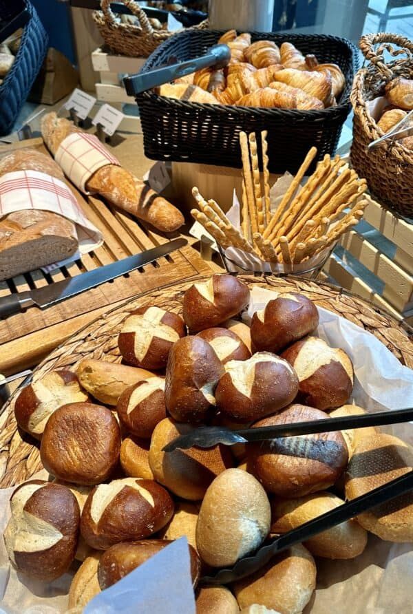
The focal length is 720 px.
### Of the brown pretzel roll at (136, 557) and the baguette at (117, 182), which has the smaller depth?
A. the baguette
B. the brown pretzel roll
B

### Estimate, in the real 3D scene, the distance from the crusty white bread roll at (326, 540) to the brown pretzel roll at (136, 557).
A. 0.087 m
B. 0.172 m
B

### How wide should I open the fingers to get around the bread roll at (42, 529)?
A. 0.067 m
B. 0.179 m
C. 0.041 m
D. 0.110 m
A

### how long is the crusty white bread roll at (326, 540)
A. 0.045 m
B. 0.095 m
B

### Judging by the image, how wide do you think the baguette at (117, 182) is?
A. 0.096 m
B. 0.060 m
B

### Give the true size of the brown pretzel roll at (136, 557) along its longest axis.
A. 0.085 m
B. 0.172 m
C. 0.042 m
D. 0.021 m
A

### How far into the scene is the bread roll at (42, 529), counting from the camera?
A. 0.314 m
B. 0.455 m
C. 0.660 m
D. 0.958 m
C

